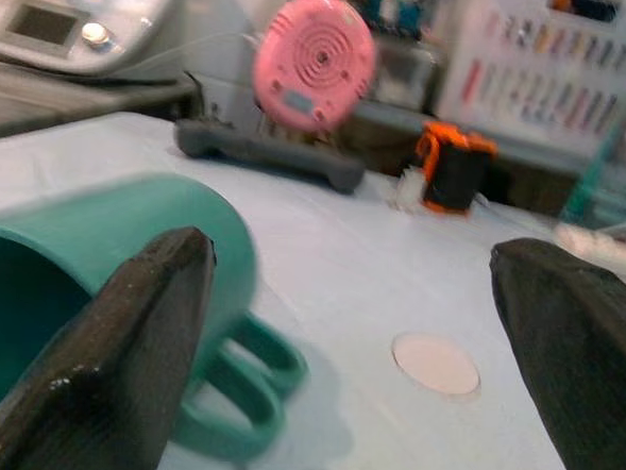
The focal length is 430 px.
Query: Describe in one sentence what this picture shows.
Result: Two dark gripper fingers reach over a white tabletop with a green mug lying on its side, a pale round disc, and a pink round device and other items blurred in the background.
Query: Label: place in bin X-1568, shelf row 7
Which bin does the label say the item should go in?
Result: Bin X-1568
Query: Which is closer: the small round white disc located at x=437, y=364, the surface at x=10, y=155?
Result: small round white disc located at x=437, y=364
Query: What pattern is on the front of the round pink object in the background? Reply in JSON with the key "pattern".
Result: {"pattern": "concentric circles"}
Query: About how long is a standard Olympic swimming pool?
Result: A standard Olympic swimming pool is 50 metres long.
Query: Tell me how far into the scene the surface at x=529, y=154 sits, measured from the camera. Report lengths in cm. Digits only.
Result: 56.3
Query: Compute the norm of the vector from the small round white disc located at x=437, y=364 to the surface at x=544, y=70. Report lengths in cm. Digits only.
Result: 44.7
